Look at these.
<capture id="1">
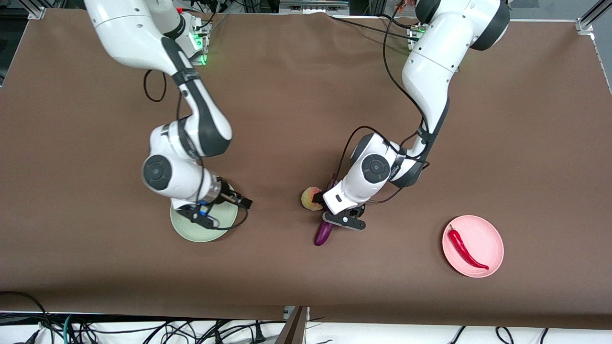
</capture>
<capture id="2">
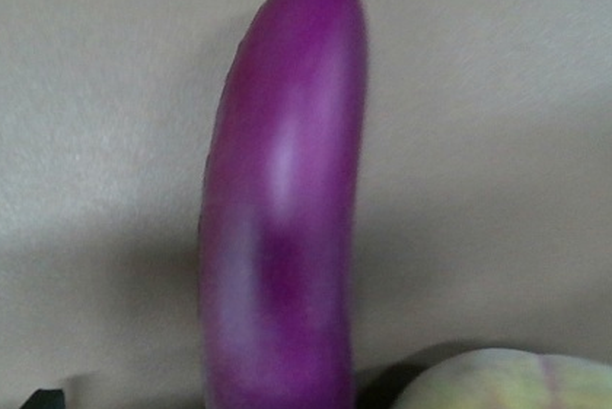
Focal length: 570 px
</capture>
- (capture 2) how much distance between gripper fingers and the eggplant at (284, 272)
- 54 mm.
